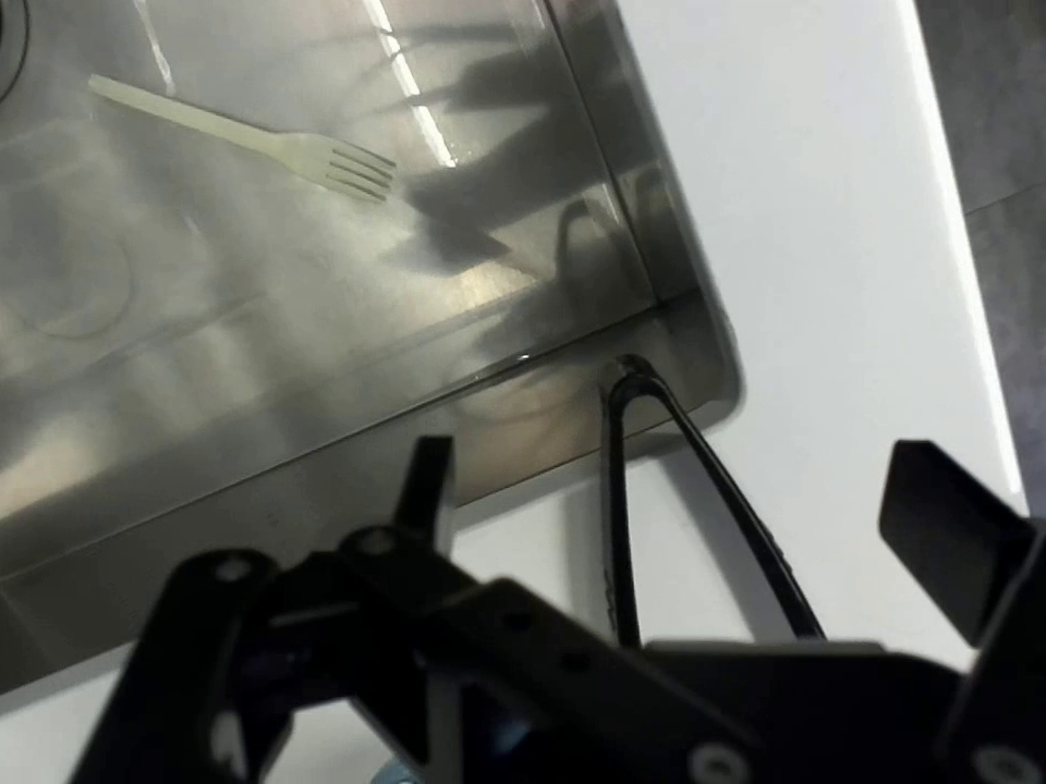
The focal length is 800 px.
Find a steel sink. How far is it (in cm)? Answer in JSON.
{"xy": [142, 272], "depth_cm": 42.8}
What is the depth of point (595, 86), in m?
0.399
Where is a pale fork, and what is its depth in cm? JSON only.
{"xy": [251, 135], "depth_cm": 40.4}
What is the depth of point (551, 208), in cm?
42.9
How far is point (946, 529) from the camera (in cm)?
13.8
